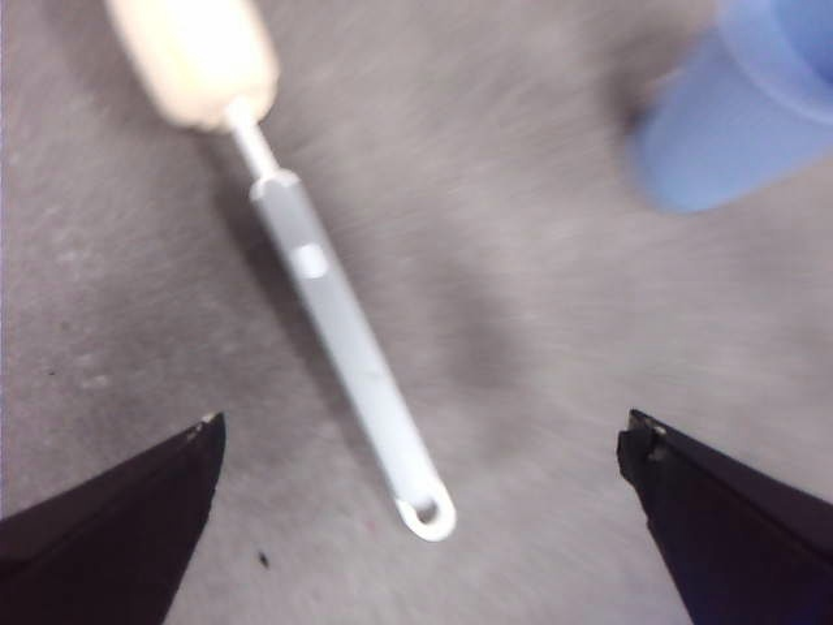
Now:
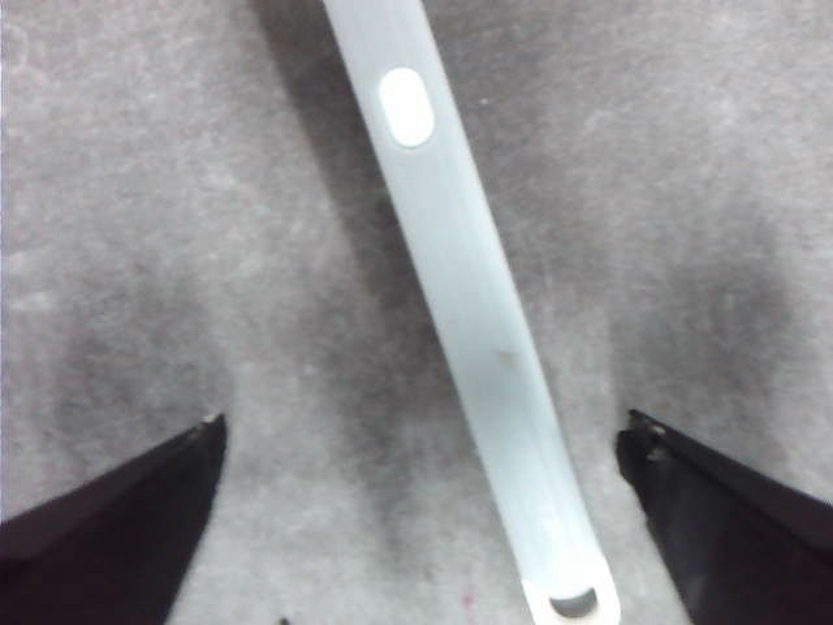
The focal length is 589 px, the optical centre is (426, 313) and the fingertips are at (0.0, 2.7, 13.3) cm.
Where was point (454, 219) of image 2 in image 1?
[342, 311]
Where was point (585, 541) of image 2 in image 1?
[426, 465]
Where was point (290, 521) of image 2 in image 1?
[263, 493]
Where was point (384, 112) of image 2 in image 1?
[302, 264]
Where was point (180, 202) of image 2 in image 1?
[186, 318]
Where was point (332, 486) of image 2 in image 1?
[286, 468]
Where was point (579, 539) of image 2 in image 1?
[423, 464]
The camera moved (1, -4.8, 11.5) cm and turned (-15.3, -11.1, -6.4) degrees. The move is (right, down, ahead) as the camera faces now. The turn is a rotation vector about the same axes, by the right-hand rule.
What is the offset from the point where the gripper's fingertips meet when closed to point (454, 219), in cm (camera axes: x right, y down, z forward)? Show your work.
Same point in image 1: (342, 311)
Lens distortion: small
With the camera's turn undone = (342, 311) rotated by (15.3, 11.1, 6.4) degrees = (466, 147)
Shift in y = 147 - 219 = -72 px
Pixels from centre = 147 - 313 = -166 px
Depth = (focal length * move down - pixels from centre * move ahead) / shift = (589 * (-4.8) - (-166) * 11.5) / (-72) = (-2827.2 - (-1909)) / (-72) = -918.2 / (-72) = 12.8 cm
Right of the camera = (x - centre x) * depth / focal length = (454 - 426) * 12.8 / 589 = 0.6 cm
Down from the camera = (y - centre y) * depth / focal length = (219 - 313) * 12.8 / 589 = -2.0 cm
From the fingertips = (right, down, depth) - fingertips = (0.6, -2.0, 12.8) - (0.0, 2.7, 13.3) = (0.6, -4.7, -0.5) cm
Between the fingers? no
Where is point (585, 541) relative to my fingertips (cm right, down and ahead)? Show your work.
Same point in image 1: (426, 465)
Lens distortion: small
With the camera's turn undone = (426, 465) rotated by (15.3, 11.1, 6.4) degrees = (532, 311)
Shift in y = 311 - 541 = -230 px
Pixels from centre = 311 - 313 = -2 px
Depth = (focal length * move down - pixels from centre * move ahead) / shift = (589 * (-4.8) - (-2) * 11.5) / (-230) = (-2827.2 - (-23)) / (-230) = -2804.2 / (-230) = 12.2 cm
Right of the camera = (x - centre x) * depth / focal length = (585 - 426) * 12.2 / 589 = 3.3 cm
Down from the camera = (y - centre y) * depth / focal length = (541 - 313) * 12.2 / 589 = 4.7 cm
From the fingertips = (right, down, depth) - fingertips = (3.3, 4.7, 12.2) - (0.0, 2.7, 13.3) = (3.3, 2.0, -1.1) cm
Between the fingers? maybe
